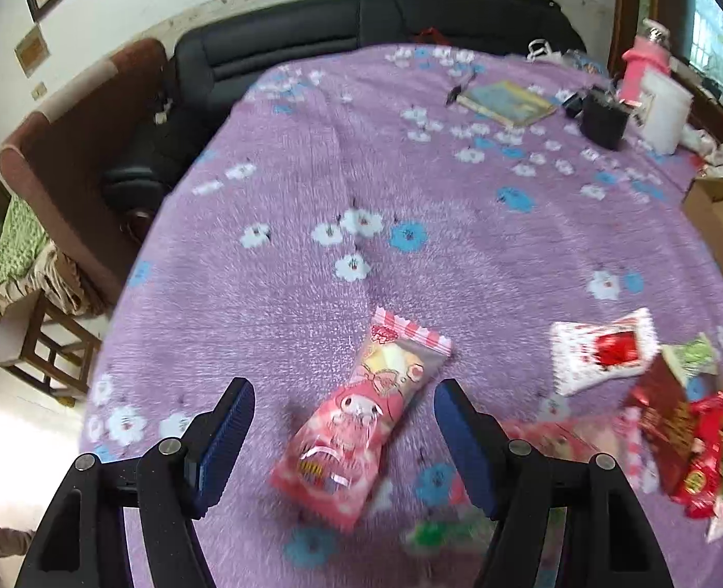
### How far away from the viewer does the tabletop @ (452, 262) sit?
17.7 cm

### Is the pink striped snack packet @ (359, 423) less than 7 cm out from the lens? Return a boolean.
false

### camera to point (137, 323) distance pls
16.2 cm

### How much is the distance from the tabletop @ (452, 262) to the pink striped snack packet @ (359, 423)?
10.5 cm

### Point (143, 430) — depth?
12.6 cm

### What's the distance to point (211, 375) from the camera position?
14.7 cm

